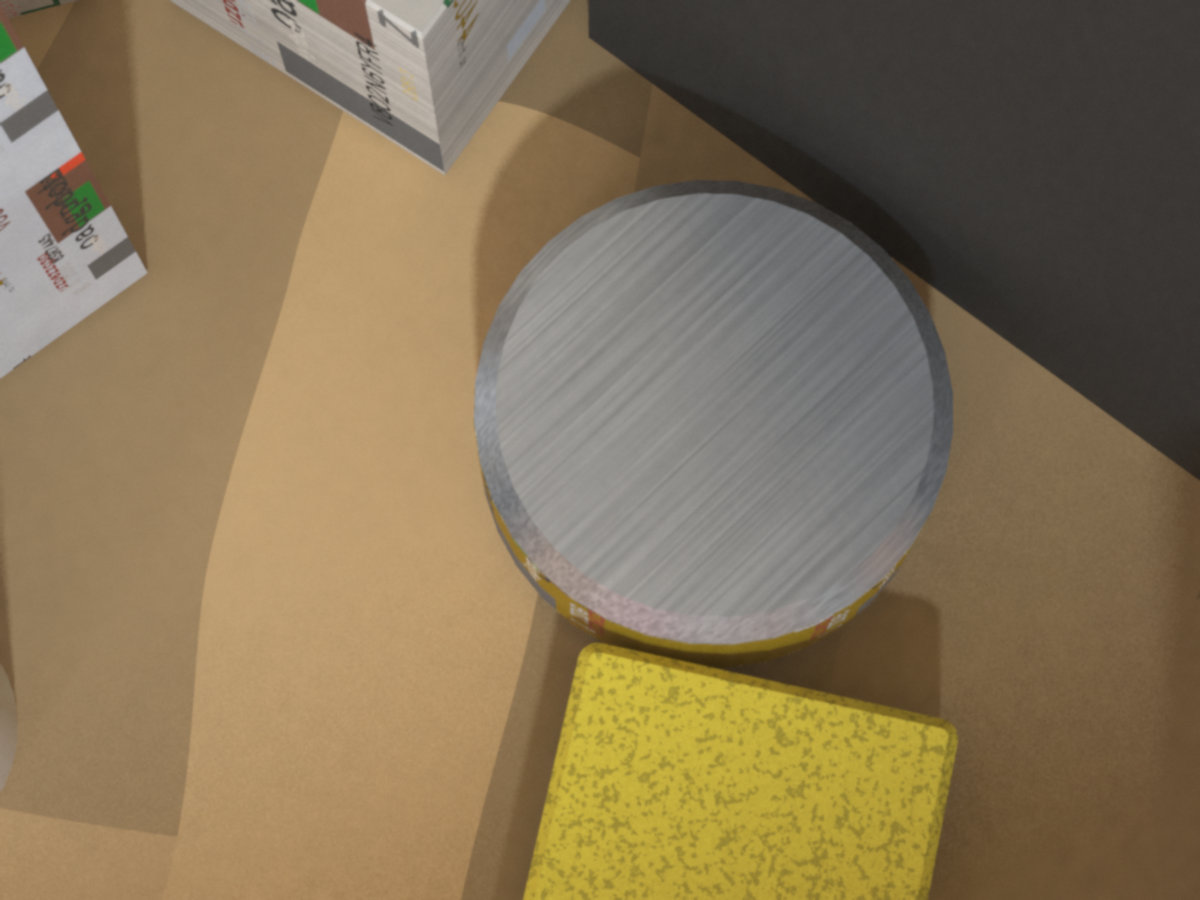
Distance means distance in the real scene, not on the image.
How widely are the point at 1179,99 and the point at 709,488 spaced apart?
0.395ft

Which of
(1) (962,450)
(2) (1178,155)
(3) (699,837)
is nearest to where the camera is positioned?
(2) (1178,155)

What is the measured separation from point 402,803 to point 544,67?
0.478 ft

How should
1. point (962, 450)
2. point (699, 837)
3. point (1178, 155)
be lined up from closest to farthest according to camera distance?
point (1178, 155)
point (699, 837)
point (962, 450)

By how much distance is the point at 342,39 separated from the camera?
46.6 cm

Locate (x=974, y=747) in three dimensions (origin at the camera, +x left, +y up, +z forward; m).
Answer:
(-0.069, -0.055, 0.478)

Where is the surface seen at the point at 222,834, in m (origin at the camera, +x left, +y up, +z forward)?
(0.069, -0.070, 0.474)

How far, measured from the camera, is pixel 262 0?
47.5 centimetres

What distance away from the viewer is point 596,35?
508 millimetres

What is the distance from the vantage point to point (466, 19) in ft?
1.49

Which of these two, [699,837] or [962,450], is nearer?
[699,837]

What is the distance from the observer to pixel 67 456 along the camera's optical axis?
49.1 centimetres

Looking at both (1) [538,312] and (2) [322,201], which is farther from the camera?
(2) [322,201]

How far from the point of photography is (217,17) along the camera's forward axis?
503 mm

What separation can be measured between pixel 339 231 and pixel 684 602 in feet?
0.35

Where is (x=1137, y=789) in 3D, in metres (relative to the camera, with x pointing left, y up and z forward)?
(-0.098, -0.062, 0.477)

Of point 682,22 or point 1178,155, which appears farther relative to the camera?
point 682,22

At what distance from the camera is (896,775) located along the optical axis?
1.479 ft

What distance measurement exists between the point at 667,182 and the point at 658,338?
0.05 metres

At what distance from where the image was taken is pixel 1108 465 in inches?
19.34

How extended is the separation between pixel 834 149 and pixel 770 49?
28 mm

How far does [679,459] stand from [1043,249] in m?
0.07

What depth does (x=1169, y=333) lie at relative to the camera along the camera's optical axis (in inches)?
17.36
